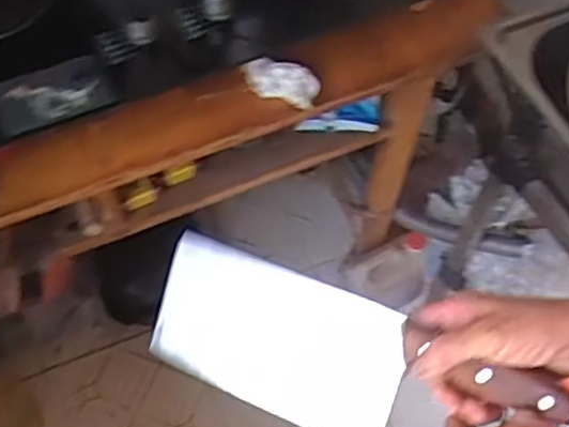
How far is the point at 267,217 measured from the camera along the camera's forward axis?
147.6 centimetres

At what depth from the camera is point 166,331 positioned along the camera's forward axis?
0.600 meters

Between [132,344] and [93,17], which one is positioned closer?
[93,17]

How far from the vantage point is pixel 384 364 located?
0.516m

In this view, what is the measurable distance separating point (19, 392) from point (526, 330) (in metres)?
1.051

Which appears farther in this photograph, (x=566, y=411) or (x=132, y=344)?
(x=132, y=344)

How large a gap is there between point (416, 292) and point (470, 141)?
0.400 m

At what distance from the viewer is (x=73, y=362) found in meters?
1.323

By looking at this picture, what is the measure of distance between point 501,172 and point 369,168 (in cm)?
41.7

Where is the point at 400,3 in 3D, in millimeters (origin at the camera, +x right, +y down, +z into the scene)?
(141, -255, 863)

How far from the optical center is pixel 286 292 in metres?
0.559

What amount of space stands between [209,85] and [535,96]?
387 millimetres

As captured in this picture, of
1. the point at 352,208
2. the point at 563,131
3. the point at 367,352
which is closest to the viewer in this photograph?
the point at 367,352

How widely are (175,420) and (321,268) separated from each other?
455mm

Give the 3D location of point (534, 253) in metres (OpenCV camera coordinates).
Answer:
(0.396, 0.063, 1.117)

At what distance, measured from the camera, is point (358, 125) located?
1.009 meters

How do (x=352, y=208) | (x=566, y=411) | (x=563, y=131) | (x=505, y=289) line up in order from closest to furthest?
(x=566, y=411)
(x=563, y=131)
(x=505, y=289)
(x=352, y=208)

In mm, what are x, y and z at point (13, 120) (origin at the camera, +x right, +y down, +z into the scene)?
(-275, -94, 725)

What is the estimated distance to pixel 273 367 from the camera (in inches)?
22.06

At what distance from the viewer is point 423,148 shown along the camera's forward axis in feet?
5.349

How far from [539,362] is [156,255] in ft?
3.350

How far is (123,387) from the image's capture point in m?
1.328
